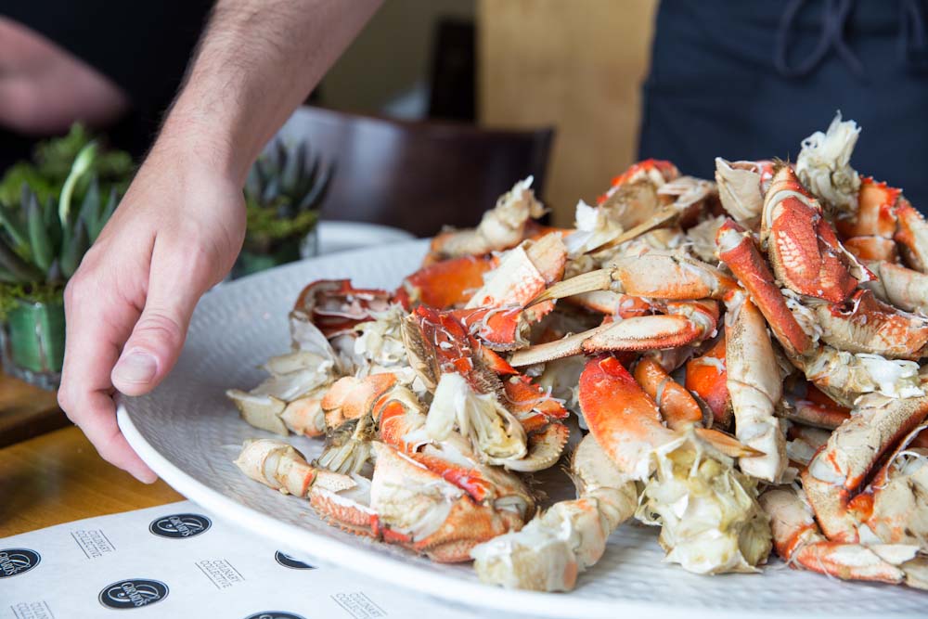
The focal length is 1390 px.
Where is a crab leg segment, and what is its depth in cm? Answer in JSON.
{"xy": [632, 334], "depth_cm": 66.2}
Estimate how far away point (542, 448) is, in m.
0.65
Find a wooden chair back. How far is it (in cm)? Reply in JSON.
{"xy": [418, 168], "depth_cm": 144.1}
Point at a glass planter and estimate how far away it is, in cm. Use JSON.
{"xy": [276, 256], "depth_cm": 103.3}
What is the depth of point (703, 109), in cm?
132.3
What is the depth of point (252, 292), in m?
0.90
